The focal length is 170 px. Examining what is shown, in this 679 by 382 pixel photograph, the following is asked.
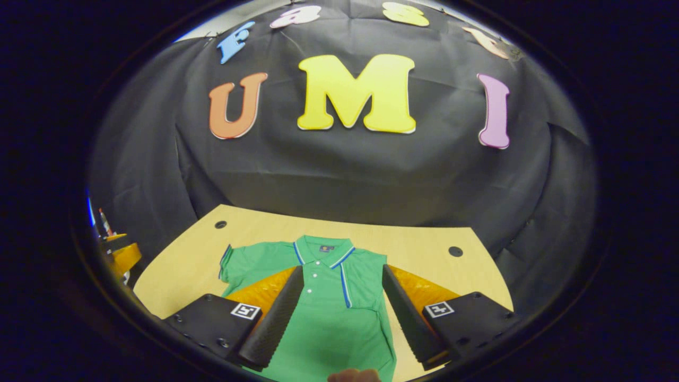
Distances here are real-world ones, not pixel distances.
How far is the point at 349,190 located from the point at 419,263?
0.339m

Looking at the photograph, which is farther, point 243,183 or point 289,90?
point 243,183

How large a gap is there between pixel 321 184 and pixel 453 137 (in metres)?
0.464

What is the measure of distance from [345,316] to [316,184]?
1.467 feet

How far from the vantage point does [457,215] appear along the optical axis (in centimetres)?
53.3

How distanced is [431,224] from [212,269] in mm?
757

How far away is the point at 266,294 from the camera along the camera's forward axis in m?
0.089

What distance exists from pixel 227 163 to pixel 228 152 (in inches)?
2.05

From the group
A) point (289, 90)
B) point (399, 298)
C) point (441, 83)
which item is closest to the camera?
point (399, 298)

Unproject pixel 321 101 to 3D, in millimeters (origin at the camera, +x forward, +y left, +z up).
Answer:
(442, 58, 324)

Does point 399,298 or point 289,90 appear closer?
point 399,298

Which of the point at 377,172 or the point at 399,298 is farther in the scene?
the point at 377,172

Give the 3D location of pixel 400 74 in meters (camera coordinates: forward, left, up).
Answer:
(0.360, -0.178, 0.409)

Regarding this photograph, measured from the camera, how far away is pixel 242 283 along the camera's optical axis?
320mm

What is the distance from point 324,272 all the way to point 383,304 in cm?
17.0

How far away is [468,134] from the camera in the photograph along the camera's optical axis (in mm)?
389

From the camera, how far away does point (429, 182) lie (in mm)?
493

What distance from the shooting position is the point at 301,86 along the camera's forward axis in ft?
1.403

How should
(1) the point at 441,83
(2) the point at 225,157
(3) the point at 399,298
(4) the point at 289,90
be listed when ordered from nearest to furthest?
(3) the point at 399,298
(1) the point at 441,83
(4) the point at 289,90
(2) the point at 225,157

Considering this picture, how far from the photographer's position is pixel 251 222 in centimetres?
58.5

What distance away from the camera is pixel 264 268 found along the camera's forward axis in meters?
0.380

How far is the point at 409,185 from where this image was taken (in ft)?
1.677

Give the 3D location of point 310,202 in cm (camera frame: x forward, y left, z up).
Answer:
(60.2, 11.0, -3.1)
